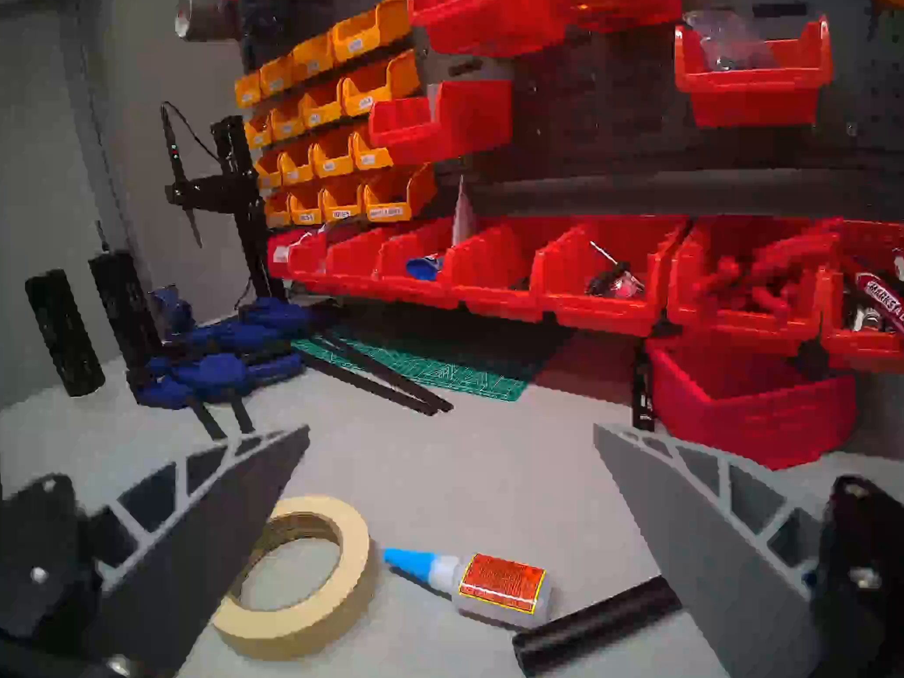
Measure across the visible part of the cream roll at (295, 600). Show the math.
Actual size ≈ 11.0 cm
Edges: (262, 660), (350, 505)
Size in the image = sqrt((350 - 262)^2 + (660 - 505)^2) = 178 px
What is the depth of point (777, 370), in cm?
34.7
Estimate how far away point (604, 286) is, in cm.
40.5
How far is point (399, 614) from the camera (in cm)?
23.9
